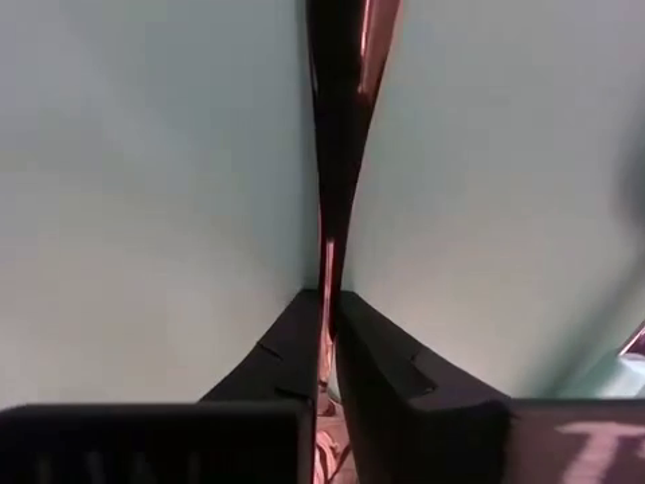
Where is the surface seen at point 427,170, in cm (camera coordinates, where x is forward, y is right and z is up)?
(7.4, 1.7, 1.2)

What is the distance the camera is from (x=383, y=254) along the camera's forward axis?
0.273 feet

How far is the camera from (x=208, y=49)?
0.061m

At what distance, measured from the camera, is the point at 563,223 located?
8.2cm

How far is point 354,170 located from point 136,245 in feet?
0.137

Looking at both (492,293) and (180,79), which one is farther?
(492,293)

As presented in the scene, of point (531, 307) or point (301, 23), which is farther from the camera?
point (531, 307)

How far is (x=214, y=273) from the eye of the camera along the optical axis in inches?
3.27

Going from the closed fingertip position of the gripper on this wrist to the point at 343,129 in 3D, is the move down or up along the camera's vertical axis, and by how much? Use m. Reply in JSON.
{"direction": "up", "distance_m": 0.037}

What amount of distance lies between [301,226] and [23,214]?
0.049 metres

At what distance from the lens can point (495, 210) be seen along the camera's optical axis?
0.262ft

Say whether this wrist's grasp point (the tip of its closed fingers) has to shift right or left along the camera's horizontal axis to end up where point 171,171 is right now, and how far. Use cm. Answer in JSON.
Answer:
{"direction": "left", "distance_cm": 2.8}

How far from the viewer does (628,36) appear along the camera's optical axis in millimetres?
65

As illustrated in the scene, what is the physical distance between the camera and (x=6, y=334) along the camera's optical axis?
8.8 centimetres

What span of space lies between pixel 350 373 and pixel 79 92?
0.226ft

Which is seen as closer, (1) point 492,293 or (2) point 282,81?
(2) point 282,81

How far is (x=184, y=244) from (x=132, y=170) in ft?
0.053

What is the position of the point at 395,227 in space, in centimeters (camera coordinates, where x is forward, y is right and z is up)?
(8.0, 1.3, 0.3)

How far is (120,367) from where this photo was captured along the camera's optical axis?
0.312 feet

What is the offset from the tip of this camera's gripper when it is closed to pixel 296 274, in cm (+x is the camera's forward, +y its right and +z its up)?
(-2.5, -0.8, 1.2)

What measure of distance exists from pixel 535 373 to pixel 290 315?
2.39 inches

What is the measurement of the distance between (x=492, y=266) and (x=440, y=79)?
38 millimetres

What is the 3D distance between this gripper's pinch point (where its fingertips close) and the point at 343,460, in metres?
0.042

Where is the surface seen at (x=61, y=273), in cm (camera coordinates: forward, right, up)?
(8.0, -5.0, -0.6)

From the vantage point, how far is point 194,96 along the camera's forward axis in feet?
0.212
